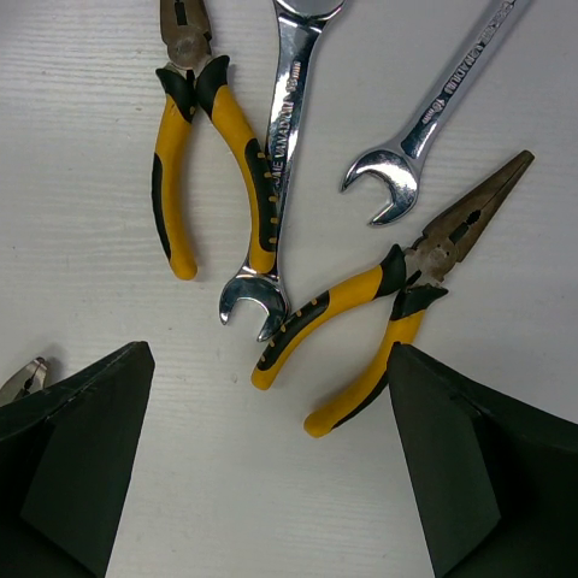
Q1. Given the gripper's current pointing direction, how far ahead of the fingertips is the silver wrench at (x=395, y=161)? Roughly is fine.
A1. Roughly 10 centimeters.

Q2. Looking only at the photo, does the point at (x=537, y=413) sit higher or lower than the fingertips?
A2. Lower.

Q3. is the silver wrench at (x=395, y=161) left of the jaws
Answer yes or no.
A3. No.

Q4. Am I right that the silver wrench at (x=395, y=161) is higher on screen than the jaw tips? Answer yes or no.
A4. Yes.

